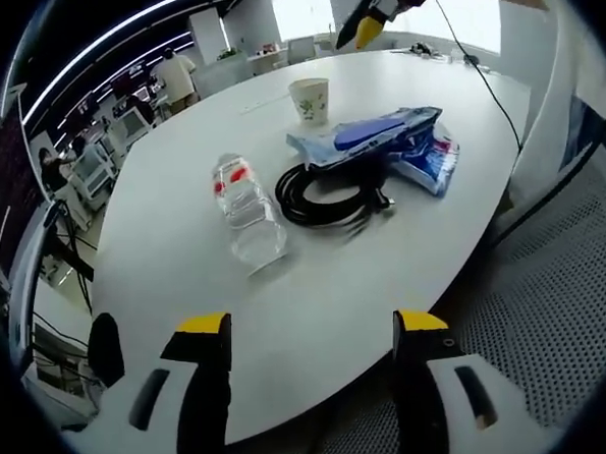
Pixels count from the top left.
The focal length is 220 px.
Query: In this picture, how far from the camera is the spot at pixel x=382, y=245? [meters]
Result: Around 0.187 m.
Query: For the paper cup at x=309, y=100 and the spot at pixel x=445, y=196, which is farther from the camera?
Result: The paper cup at x=309, y=100 is more distant.
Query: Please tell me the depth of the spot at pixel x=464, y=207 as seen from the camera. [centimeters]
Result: The camera is 18.9 cm from the spot at pixel x=464, y=207.
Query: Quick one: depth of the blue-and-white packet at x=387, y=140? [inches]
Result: That's 8.6 in.
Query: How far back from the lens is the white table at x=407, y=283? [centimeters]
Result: The camera is 15.9 cm from the white table at x=407, y=283.
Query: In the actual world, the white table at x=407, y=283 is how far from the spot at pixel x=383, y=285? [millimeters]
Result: They're about 21 mm apart.
